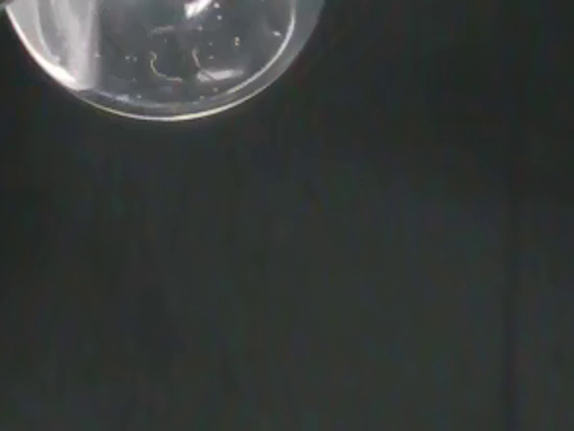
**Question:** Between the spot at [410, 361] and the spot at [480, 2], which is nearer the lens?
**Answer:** spot at [410, 361]

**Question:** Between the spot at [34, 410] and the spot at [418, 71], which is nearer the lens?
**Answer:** spot at [34, 410]

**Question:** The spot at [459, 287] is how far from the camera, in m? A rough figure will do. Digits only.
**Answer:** 0.42

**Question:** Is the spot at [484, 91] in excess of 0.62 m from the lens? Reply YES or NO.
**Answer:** NO.

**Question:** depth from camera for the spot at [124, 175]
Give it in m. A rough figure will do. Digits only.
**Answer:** 0.41

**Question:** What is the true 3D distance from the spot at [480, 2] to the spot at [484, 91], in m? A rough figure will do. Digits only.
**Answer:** 0.04

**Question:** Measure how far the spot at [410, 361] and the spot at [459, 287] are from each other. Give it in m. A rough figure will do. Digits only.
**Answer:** 0.03

